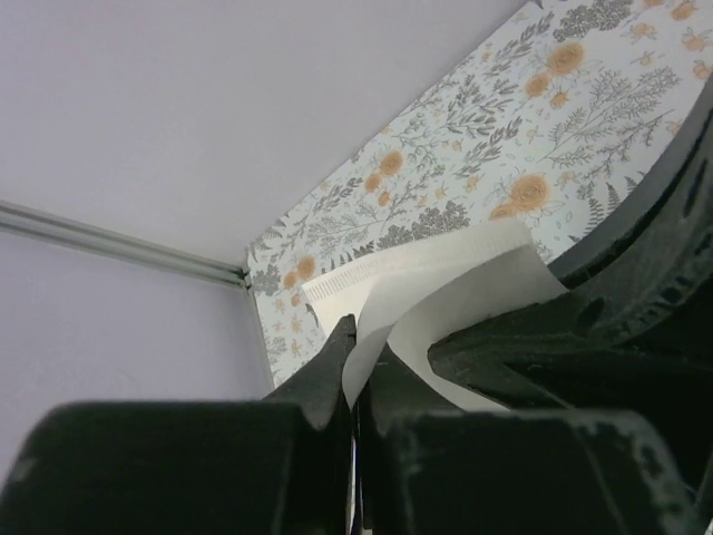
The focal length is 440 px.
Of the two, the spot at pixel [557, 229] and the spot at pixel [653, 234], the farther is the spot at pixel [557, 229].
Seen from the camera, the spot at pixel [282, 122] lies at a depth of 624 millimeters.
Between the spot at pixel [309, 264] and the spot at pixel [646, 71], the more distant from the lens is the spot at pixel [309, 264].
The distance from the camera to the spot at pixel [374, 144] is 687 millimeters.
In this image, the depth of the spot at pixel [117, 249] is roughly 681 millimeters.
